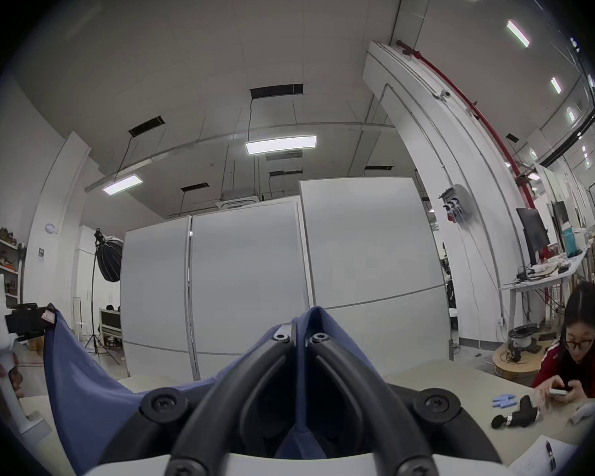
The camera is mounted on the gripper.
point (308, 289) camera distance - 1.42 m.
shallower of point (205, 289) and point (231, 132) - Point (205, 289).
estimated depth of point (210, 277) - 1.47 m.
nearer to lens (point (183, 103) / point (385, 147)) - Point (183, 103).
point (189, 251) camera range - 1.55 m.
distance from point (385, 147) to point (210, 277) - 6.80 m.
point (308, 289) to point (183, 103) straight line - 5.10 m.
